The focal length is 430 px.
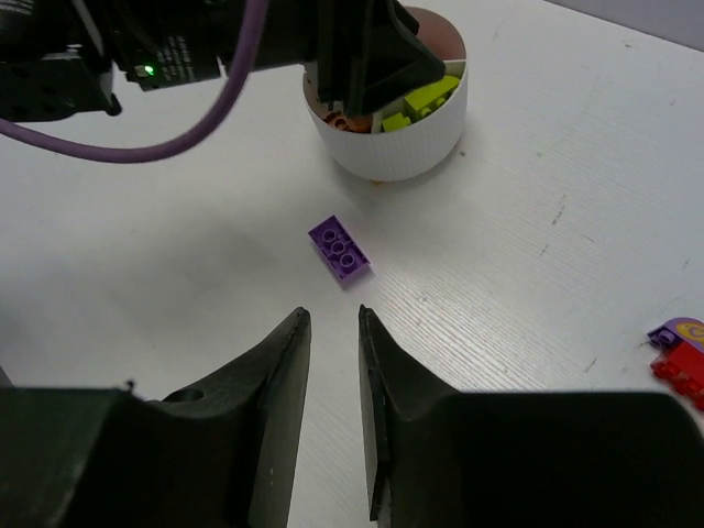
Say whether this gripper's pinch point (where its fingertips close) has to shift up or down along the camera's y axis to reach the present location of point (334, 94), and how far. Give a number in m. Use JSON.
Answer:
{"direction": "up", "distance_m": 0.132}

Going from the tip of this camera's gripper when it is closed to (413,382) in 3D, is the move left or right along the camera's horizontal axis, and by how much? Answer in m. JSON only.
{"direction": "right", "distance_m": 0.018}

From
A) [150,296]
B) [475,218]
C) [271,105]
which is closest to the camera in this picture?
[475,218]

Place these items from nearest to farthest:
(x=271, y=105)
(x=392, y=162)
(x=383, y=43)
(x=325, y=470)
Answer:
(x=383, y=43) < (x=325, y=470) < (x=392, y=162) < (x=271, y=105)

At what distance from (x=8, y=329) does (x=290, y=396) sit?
527 mm

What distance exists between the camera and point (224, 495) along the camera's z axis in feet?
0.207

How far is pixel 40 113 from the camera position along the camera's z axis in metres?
0.239

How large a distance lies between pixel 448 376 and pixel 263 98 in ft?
1.283

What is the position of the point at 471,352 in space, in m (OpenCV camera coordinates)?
(0.101, 0.069, 0.365)

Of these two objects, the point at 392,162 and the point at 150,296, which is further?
the point at 150,296

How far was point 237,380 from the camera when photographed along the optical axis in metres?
0.085

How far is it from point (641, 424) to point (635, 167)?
44.4 centimetres

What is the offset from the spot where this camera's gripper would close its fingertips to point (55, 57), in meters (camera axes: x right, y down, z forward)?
(-0.144, -0.125, 0.067)

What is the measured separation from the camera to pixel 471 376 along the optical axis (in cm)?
35.8

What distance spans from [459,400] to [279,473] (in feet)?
0.257

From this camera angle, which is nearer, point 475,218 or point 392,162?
point 392,162

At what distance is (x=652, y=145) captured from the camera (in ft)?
1.298

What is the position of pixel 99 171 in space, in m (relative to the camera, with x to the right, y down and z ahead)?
(-0.323, -0.127, 0.545)

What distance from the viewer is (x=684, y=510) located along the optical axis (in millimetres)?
29

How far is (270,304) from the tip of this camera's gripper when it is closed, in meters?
0.284

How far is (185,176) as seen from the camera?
508 mm

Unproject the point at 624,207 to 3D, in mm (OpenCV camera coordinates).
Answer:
(243, -56, 381)

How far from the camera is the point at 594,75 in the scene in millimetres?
436

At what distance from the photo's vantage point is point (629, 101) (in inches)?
16.42

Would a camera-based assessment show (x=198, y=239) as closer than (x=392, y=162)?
No

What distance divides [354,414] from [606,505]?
13.99 inches

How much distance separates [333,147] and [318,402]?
23.0cm
